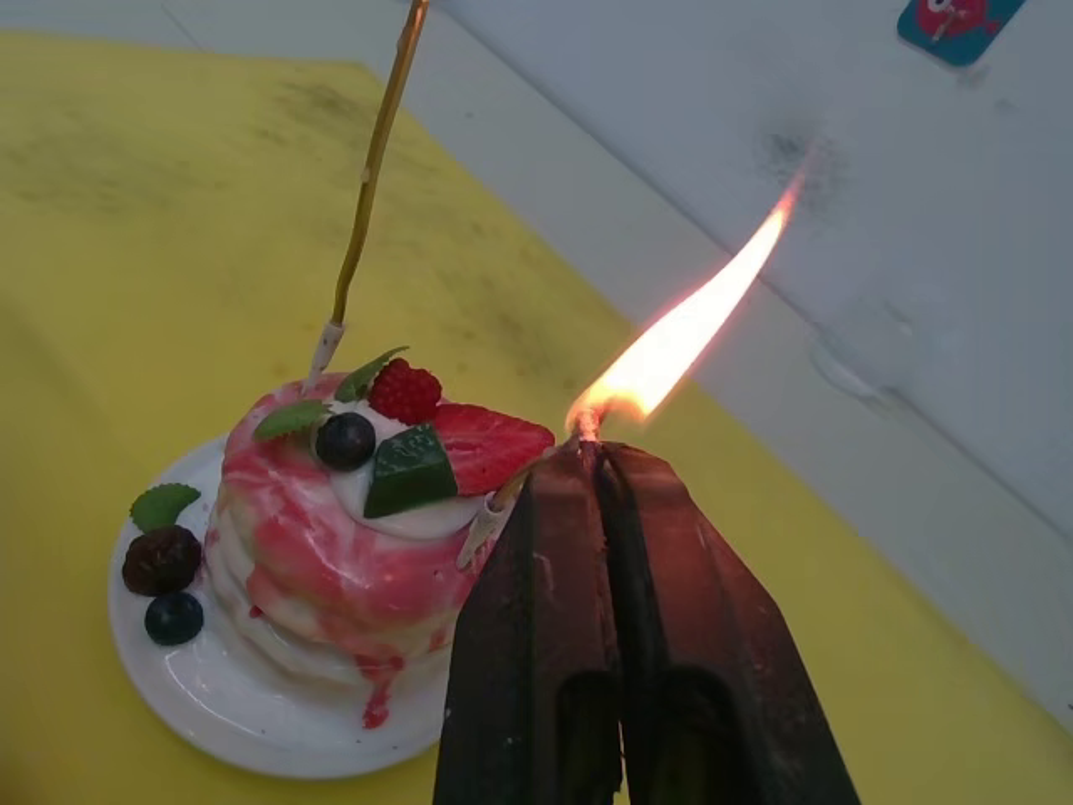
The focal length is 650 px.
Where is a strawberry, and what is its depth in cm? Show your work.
Pixel: (404, 393)
Edge pixels: (376, 379), (435, 408)
Size in pixels = √((435 − 376)² + (408 − 379)²) = 66 px
Actual size ≈ 1.7 cm
Depth = focal length × actual size / size in pixels = 650 × 1.7 / 66 = 16.7 cm
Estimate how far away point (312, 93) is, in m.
0.458
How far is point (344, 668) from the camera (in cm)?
17.1
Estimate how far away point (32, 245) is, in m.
0.263
